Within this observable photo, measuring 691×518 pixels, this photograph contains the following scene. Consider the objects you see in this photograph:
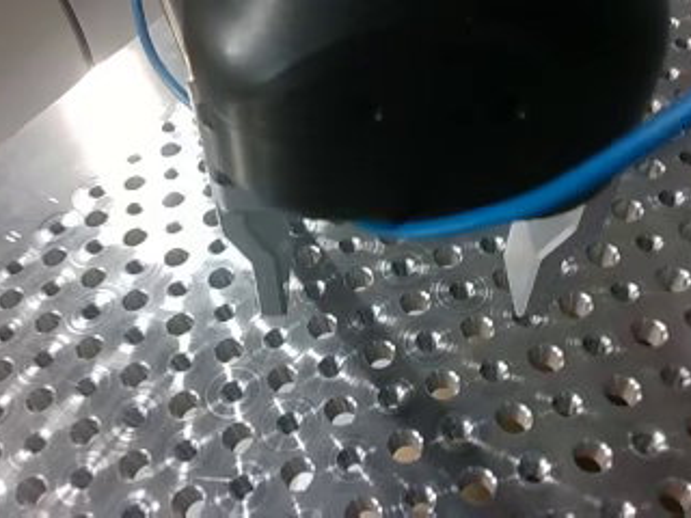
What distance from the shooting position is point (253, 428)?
0.18m

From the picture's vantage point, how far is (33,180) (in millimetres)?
259

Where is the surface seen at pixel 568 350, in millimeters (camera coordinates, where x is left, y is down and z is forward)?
(-60, 25, 176)

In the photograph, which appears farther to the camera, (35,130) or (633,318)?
(35,130)

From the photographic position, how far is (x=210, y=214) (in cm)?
23.2

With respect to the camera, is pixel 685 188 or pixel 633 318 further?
pixel 685 188

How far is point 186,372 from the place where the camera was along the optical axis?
19.1cm

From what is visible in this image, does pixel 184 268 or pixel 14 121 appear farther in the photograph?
pixel 14 121

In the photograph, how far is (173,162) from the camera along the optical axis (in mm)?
253

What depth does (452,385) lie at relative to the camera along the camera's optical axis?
0.18 meters

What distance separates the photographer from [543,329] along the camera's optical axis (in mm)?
181

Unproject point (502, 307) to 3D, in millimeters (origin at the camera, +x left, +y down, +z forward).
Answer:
(-45, 14, 188)

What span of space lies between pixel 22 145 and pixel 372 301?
171 millimetres

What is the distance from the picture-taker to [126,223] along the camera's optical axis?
235mm

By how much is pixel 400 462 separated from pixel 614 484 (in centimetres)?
5.1

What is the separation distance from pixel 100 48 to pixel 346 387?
0.779 ft

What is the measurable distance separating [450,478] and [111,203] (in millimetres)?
158
